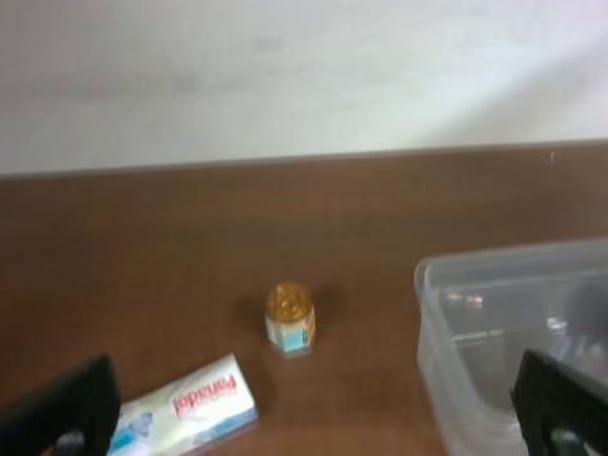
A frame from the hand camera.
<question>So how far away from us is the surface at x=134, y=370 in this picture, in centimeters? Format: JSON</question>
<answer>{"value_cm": 37.1}</answer>
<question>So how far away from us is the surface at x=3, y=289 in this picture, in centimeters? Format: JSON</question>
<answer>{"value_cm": 46.7}</answer>
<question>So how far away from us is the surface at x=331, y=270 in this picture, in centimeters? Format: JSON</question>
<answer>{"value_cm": 45.4}</answer>
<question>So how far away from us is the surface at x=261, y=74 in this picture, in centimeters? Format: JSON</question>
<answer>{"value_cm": 58.6}</answer>
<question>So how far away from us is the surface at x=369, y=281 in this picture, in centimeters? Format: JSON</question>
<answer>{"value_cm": 43.6}</answer>
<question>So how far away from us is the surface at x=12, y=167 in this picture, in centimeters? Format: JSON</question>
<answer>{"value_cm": 66.9}</answer>
